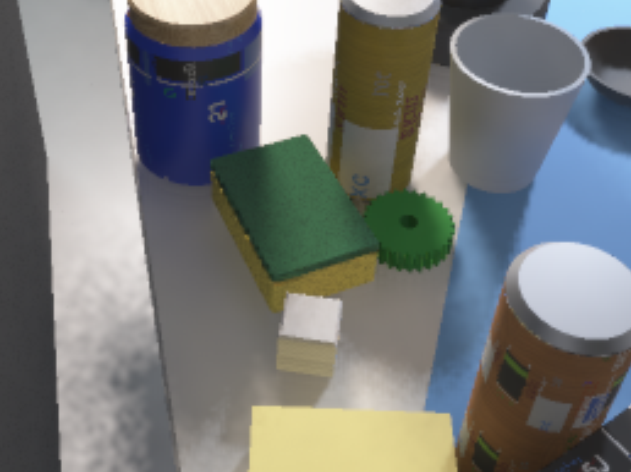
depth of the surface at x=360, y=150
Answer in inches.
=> Maybe 20.9 inches.
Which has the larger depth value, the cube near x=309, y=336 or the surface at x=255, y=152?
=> The surface at x=255, y=152 is the more distant one.
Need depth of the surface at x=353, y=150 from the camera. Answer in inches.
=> The depth is 21.0 inches.
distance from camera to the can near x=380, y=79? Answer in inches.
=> It's about 19.4 inches away.
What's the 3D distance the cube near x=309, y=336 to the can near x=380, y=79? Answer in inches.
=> It comes to 5.5 inches.
